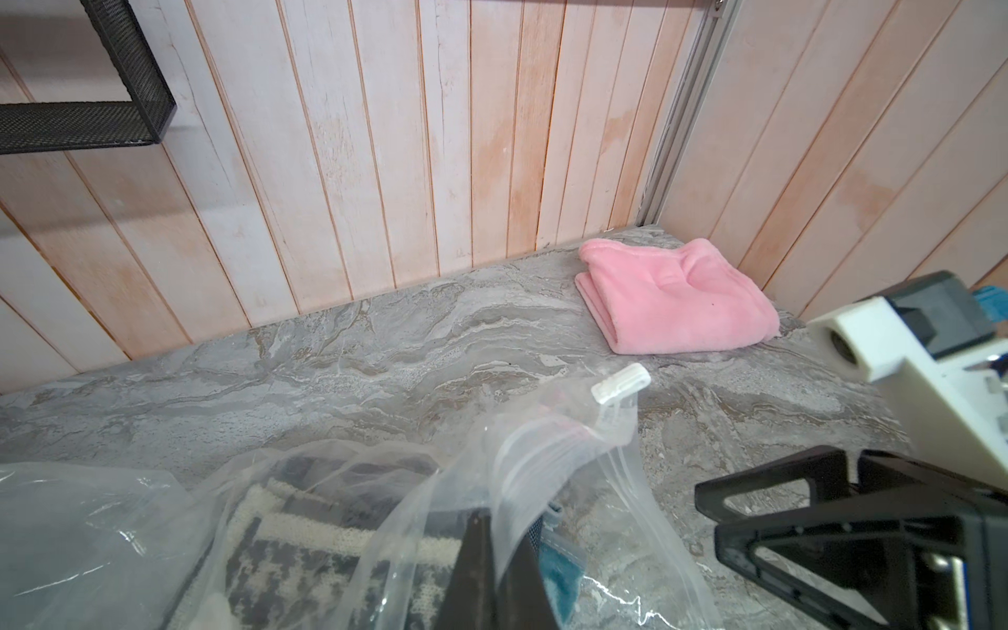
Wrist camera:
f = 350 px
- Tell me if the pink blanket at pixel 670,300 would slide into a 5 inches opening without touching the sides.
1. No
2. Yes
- 1
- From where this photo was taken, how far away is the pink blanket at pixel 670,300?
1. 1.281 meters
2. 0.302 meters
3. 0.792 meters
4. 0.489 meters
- 4
